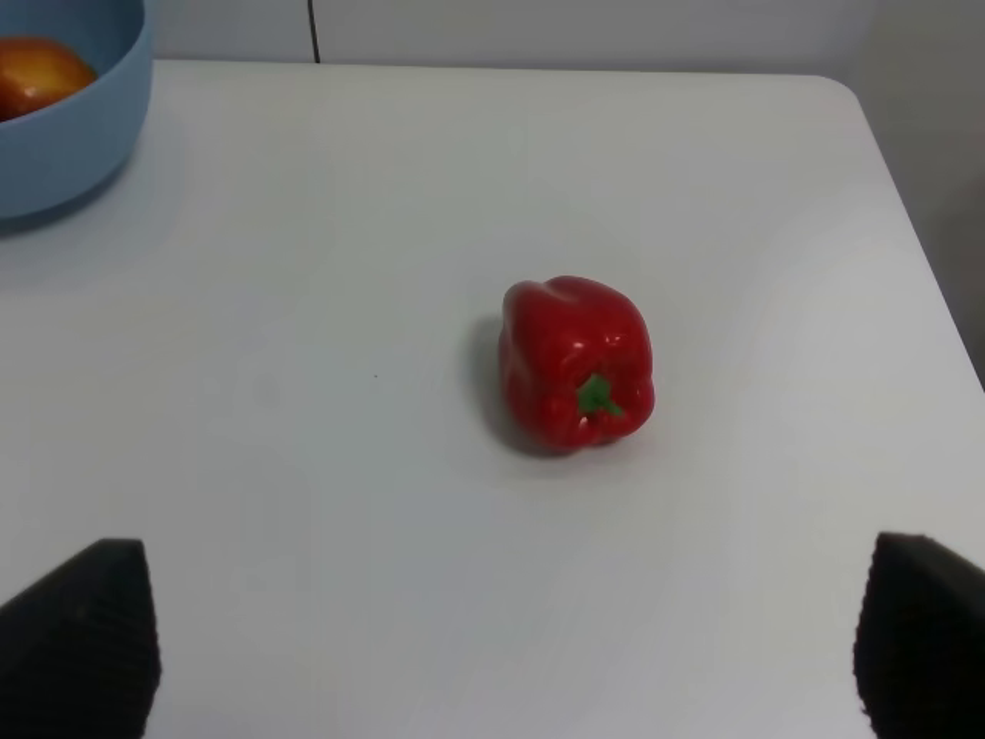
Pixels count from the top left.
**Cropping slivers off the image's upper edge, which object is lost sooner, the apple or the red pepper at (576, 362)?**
the apple

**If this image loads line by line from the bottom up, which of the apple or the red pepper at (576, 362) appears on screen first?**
the red pepper

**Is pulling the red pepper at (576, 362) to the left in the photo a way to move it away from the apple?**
no

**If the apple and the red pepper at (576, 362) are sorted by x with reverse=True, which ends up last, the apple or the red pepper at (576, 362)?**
the apple

